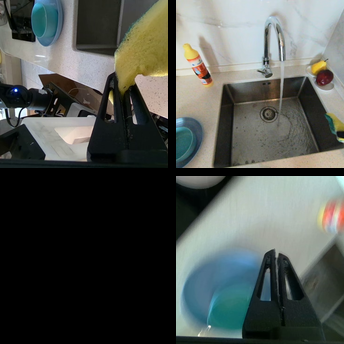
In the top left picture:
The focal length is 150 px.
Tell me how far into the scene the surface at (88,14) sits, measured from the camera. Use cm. 52.6 centimetres
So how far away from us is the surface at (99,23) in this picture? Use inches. 22.1 inches
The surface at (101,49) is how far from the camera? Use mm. 549 millimetres
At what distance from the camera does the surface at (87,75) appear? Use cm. 45.5 centimetres
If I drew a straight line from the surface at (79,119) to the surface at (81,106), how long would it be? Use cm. 11.8 centimetres
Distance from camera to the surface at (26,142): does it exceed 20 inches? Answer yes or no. no
